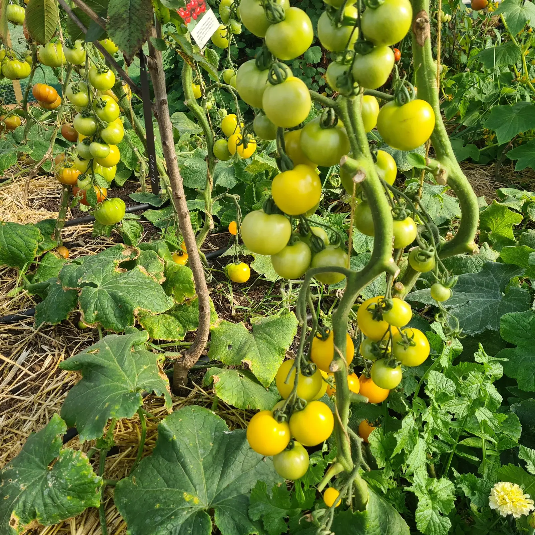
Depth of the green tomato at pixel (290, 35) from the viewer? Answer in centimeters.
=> 58.3
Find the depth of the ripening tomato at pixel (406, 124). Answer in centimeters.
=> 61.3
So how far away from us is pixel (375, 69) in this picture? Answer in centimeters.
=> 57.4
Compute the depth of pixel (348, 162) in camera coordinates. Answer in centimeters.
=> 60.8
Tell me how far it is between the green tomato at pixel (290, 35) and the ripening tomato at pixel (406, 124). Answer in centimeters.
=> 13.0
